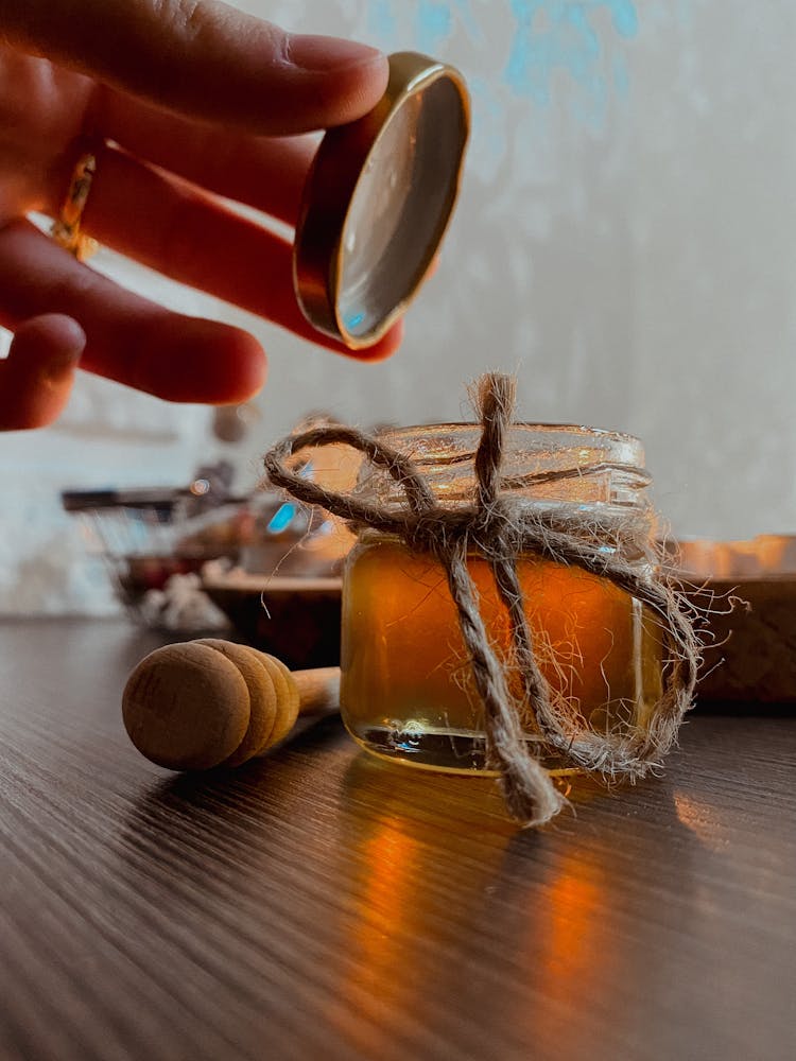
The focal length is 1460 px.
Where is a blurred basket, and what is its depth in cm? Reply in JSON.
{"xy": [191, 541], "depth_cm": 62.5}
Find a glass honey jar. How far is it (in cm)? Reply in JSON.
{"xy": [557, 602], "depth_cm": 24.7}
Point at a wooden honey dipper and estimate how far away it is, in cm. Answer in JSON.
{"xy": [218, 703], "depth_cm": 24.4}
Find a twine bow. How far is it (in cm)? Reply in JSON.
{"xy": [503, 549], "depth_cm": 23.7}
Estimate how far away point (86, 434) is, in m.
0.725
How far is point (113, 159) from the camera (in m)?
0.397
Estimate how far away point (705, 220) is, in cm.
74.2
